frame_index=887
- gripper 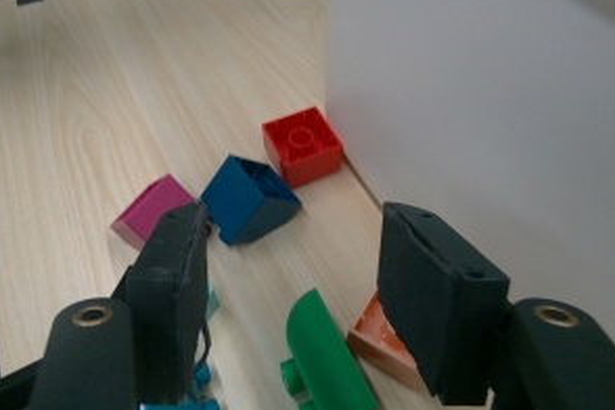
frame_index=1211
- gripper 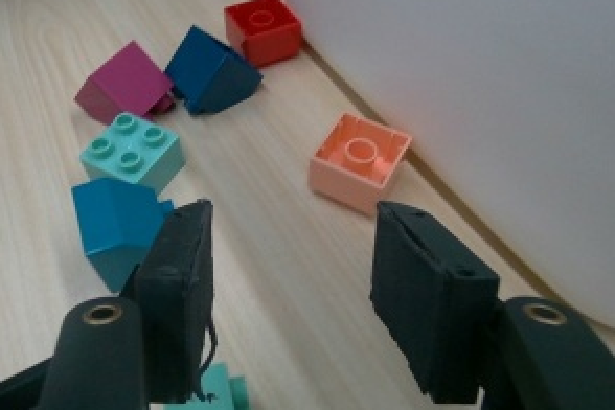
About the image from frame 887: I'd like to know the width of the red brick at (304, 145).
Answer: 34 mm
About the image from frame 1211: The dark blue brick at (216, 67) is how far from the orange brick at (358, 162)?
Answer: 82 mm
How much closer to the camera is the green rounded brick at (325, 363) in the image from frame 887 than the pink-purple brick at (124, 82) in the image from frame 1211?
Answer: 53 mm
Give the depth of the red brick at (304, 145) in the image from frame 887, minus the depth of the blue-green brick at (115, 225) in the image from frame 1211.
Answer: 72 mm
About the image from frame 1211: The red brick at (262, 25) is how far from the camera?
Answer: 240 mm
